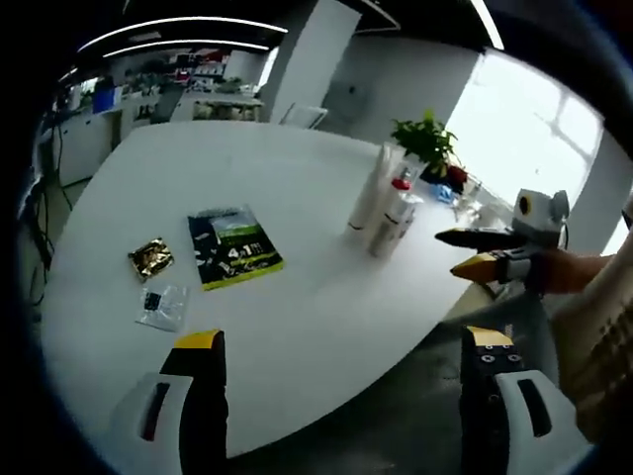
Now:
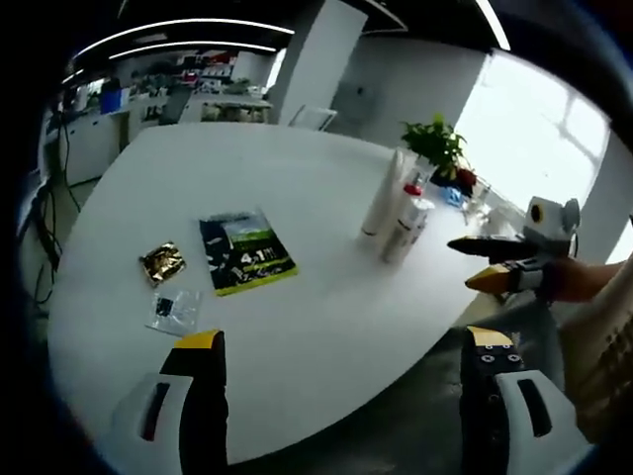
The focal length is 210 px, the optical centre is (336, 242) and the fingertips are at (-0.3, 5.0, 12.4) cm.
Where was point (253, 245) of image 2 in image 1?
[240, 240]
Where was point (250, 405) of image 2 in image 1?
[247, 399]
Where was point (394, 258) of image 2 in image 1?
[382, 252]
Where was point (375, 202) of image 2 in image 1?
[362, 197]
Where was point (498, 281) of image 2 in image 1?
[485, 270]
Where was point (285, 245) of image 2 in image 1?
[272, 240]
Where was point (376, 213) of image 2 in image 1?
[363, 207]
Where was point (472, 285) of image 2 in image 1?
[458, 273]
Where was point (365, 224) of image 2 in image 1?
[352, 218]
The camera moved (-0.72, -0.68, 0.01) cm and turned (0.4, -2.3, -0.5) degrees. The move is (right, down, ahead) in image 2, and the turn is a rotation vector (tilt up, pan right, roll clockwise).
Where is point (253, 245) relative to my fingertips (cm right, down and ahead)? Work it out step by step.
Match in image 1: (240, 240)
Lens distortion: small
With the camera's turn undone = (240, 240) rotated by (-0.4, 2.3, 0.5) degrees = (250, 241)
Disparity in y = 241 - 245 = -4 px, too small to triangulate
Depth by eye ≈ 29.4 cm
Right of the camera ≈ -12.3 cm
Down from the camera ≈ 0.4 cm
From the fingertips = (right, down, depth) - fingertips = (-12.3, 0.4, 29.4) - (-0.3, 5.0, 12.4) = (-12.0, -4.6, 17.0) cm
Would the fingertips close on that exact spot? no
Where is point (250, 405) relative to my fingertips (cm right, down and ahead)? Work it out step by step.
Match in image 1: (247, 399)
Lens distortion: too large to triangulate
Depth by eye ≈ 13.8 cm
Right of the camera ≈ -8.0 cm
Down from the camera ≈ 15.0 cm
From the fingertips = (right, down, depth) - fingertips = (-8.0, 15.0, 13.8) - (-0.3, 5.0, 12.4) = (-7.7, 10.0, 1.4) cm
Would the fingertips close on that exact spot? no
